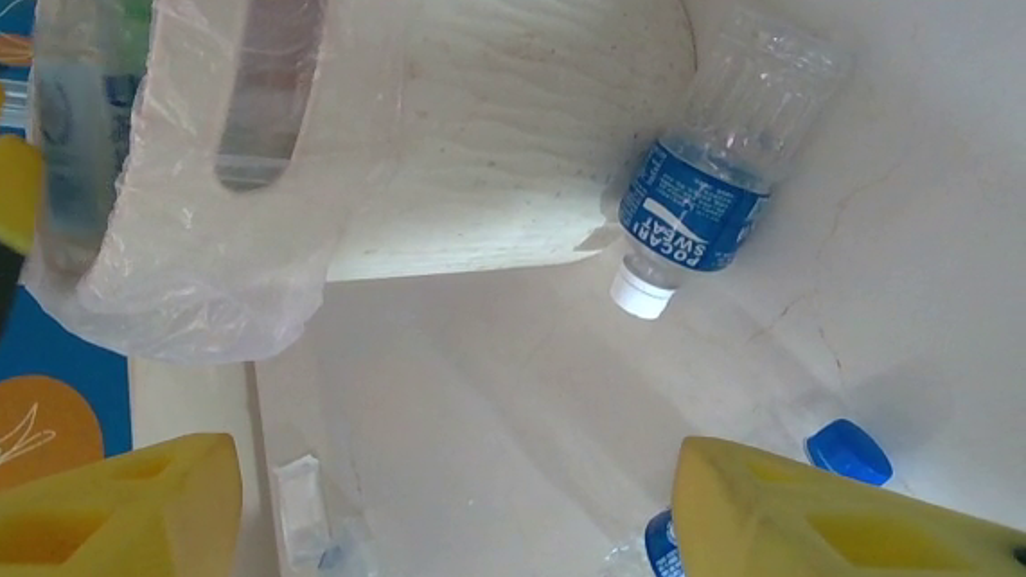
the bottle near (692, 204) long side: 15.8 cm.
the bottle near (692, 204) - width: 5.9 cm.
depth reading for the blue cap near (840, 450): 29.8 cm.
